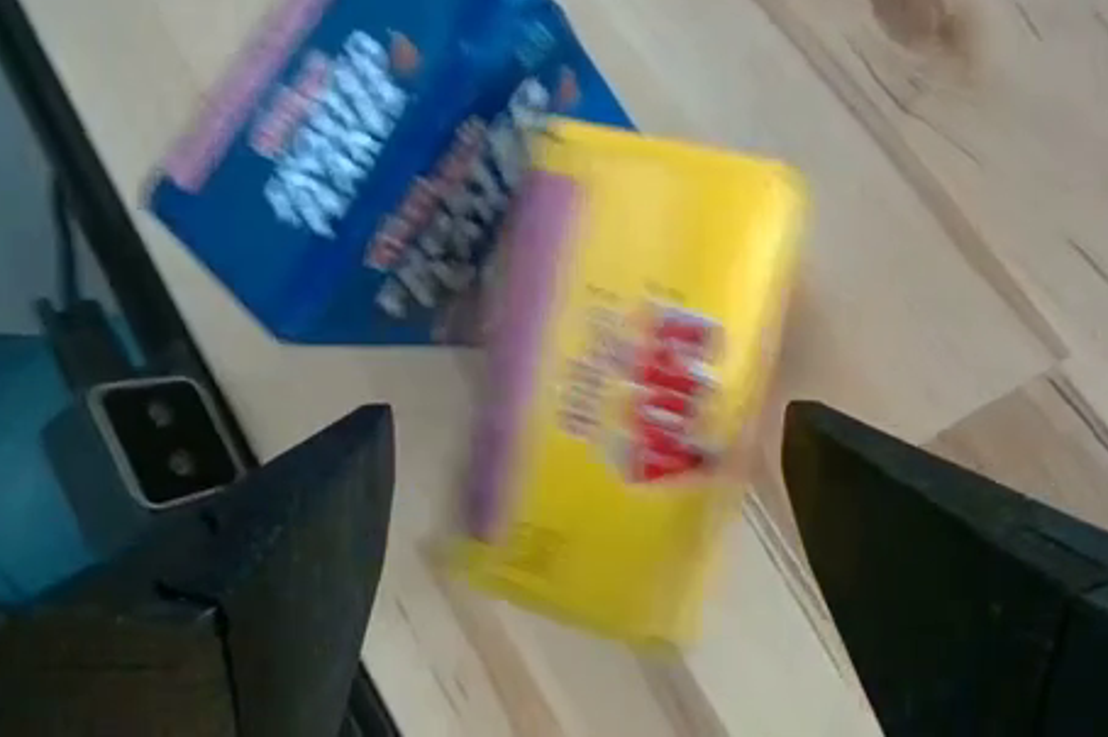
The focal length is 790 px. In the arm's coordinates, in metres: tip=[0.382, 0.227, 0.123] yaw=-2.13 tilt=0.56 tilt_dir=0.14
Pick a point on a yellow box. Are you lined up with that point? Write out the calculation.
Yellow box: pixel (643, 386)
Going straight down, the gripper lands at: (598, 432)
Error right in the picture: about 0.006 m
Error up in the picture: about 0.007 m
Picture right, in the arm's axes = (cos(yaw), sin(yaw)) = (cos(-2.13), sin(-2.13)) = (-0.531, -0.848)
Picture up, in the arm's axes = (-sin(yaw), cos(yaw)) = (0.848, -0.531)
Move = error right * picture right + error up * picture up = 0.006 * (-0.531, -0.848) + 0.007 * (0.848, -0.531) = (0.003, -0.009) m
Goal = tip + move = (0.382, 0.227) + (0.003, -0.009) = (0.385, 0.218) m
Distance to move = sqrt(0.003^2 + (-0.009)^2) = 0.009 m
Lined up (within 0.02 m)? 0.009 < 0.02, so yes
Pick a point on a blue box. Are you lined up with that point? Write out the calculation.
Blue box: pixel (367, 115)
Going straight down, the gripper lands at: (598, 432)
Error right in the picture: about -0.038 m
Error up in the picture: about 0.048 m
Picture right, in the arm's axes = (cos(yaw), sin(yaw)) = (cos(-2.13), sin(-2.13)) = (-0.531, -0.848)
Picture up, in the arm's axes = (-sin(yaw), cos(yaw)) = (0.848, -0.531)
Move = error right * picture right + error up * picture up = -0.038 * (-0.531, -0.848) + 0.048 * (0.848, -0.531) = (0.061, 0.007) m
Goal = tip + move = (0.382, 0.227) + (0.061, 0.007) = (0.443, 0.234) m
Distance to move = sqrt(0.061^2 + 0.007^2) = 0.061 m
Lined up (within 0.02 m)? 0.061 >= 0.02, so no
